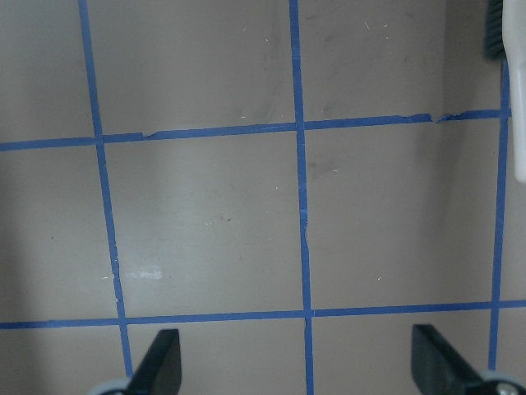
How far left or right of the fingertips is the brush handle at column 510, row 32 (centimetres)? 23.4 to the right
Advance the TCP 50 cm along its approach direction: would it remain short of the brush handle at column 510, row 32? No.
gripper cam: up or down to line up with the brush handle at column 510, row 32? up
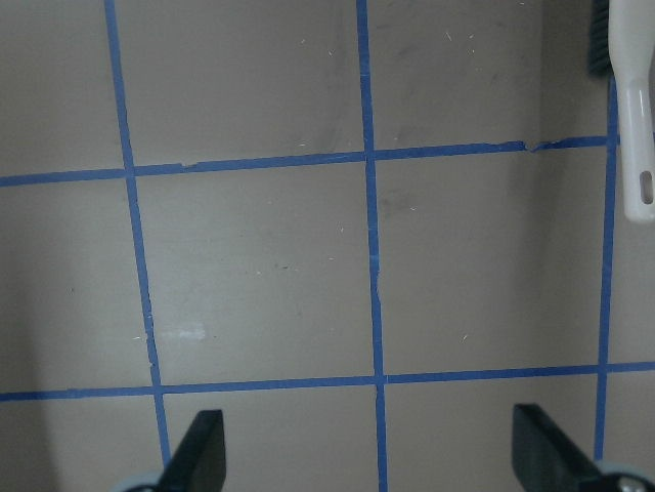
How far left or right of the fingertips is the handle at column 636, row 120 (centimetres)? 24.5 to the right
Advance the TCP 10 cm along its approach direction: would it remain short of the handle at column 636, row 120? Yes.
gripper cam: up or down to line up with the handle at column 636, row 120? up
